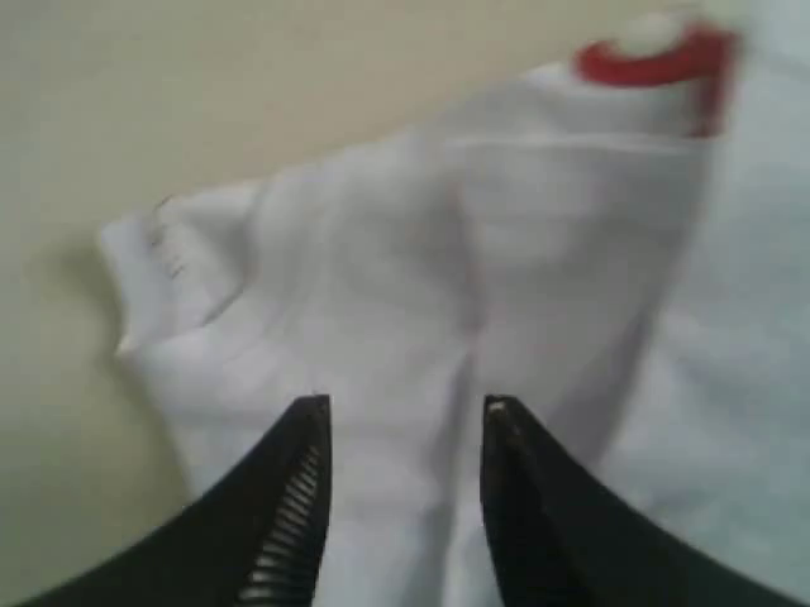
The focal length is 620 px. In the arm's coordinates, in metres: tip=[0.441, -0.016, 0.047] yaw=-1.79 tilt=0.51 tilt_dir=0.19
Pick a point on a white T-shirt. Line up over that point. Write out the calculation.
White T-shirt: at (443, 264)
Where the gripper would land: (459, 403)
Gap right in the picture ≈ -0.005 m
Gap up in the picture ≈ 0.043 m
Picture right, in the arm's axes = (cos(yaw), sin(yaw)) = (cos(-1.79), sin(-1.79)) = (-0.217, -0.976)
Picture up, in the arm's axes = (-sin(yaw), cos(yaw)) = (0.976, -0.217)
Move = gap right * picture right + gap up * picture up = -0.005 * (-0.217, -0.976) + 0.043 * (0.976, -0.217) = (0.043, -0.004) m
Target = tip + move = (0.441, -0.016) + (0.043, -0.004) = (0.484, -0.020) m
Distance to move = sqrt(0.043^2 + (-0.004)^2) = 0.043 m
Lined up before the move (within 0.02 m)? 0.043 >= 0.02, so no
